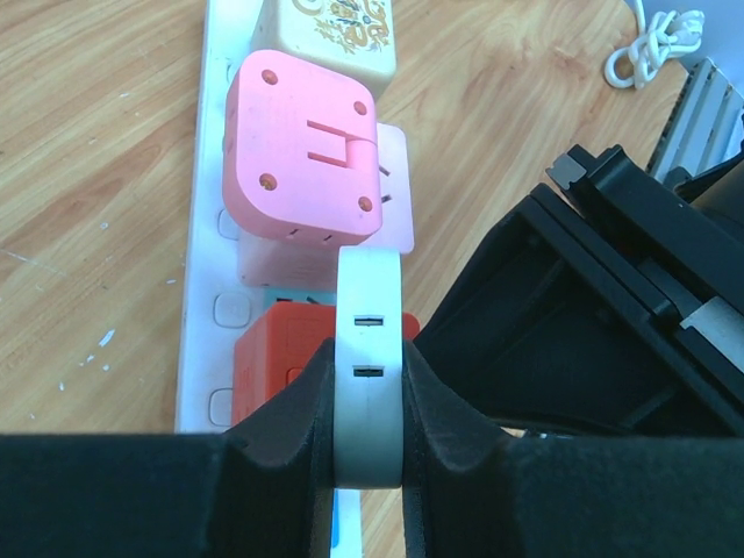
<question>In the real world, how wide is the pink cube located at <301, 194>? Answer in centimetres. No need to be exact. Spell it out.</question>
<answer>Five centimetres.</answer>
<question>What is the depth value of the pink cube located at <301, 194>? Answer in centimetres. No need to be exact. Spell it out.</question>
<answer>Seventeen centimetres.</answer>
